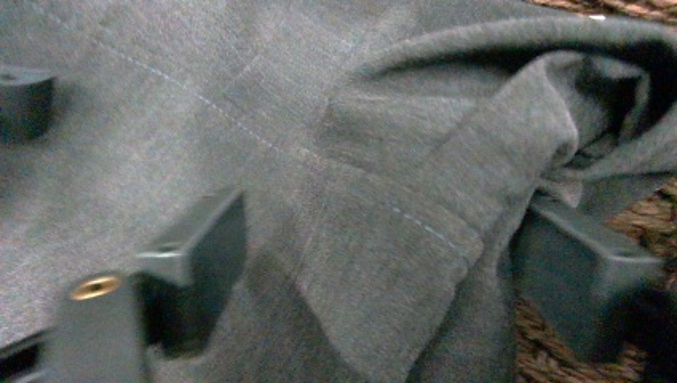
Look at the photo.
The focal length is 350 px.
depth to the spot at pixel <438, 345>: 8.9 centimeters
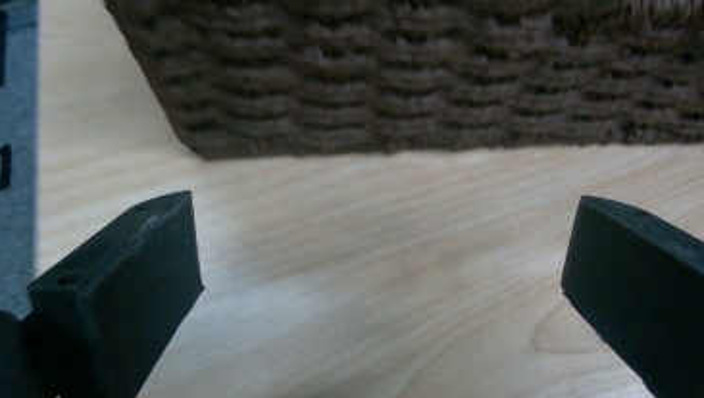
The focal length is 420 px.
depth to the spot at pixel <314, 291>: 14.4 centimeters
